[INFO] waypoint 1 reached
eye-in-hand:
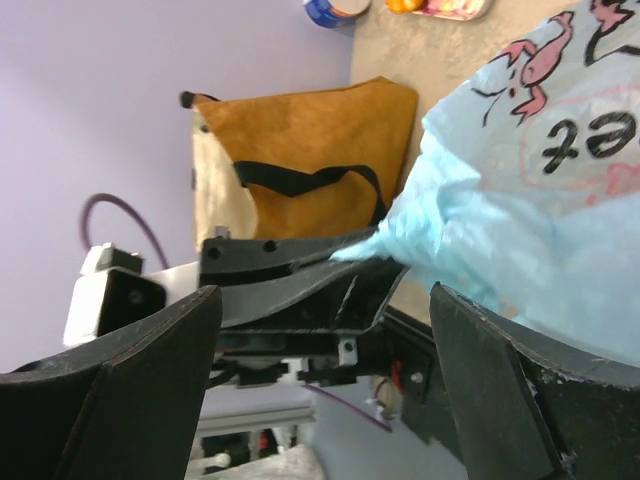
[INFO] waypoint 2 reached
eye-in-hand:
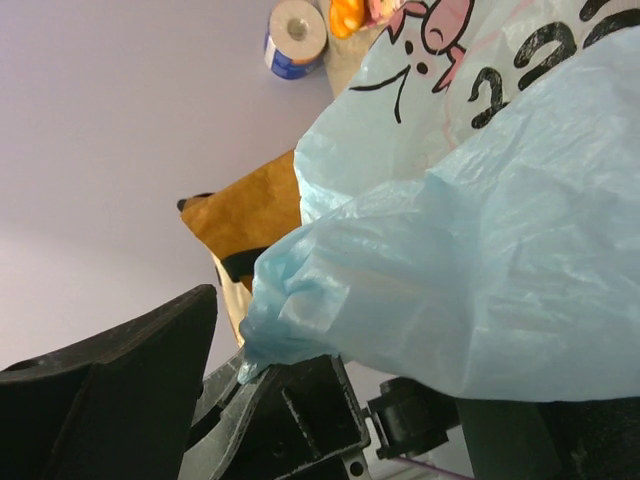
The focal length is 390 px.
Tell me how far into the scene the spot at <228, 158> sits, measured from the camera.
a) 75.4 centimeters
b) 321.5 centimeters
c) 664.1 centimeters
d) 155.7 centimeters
a

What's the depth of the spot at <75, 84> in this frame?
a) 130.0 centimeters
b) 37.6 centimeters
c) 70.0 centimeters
c

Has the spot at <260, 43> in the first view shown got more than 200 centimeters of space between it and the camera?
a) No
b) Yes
a

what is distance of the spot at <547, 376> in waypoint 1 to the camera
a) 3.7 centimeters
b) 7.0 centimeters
b

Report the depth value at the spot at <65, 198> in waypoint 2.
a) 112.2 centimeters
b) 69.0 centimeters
b

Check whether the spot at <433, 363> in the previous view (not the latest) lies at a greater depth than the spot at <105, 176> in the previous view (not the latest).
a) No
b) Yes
a

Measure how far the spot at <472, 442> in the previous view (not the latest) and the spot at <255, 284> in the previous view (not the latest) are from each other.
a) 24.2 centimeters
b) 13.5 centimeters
b

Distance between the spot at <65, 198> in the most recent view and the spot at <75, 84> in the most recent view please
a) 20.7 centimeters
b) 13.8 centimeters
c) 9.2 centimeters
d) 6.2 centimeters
a

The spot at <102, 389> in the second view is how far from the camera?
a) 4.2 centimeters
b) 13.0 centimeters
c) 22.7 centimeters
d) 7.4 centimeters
d

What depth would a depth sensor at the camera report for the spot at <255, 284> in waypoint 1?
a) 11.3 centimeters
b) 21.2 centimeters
b

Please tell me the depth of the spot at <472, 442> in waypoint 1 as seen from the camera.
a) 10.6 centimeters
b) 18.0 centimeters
a

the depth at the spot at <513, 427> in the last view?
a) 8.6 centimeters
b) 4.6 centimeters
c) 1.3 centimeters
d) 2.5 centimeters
a

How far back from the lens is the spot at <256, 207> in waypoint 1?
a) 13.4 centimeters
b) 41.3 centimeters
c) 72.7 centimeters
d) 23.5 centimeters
b

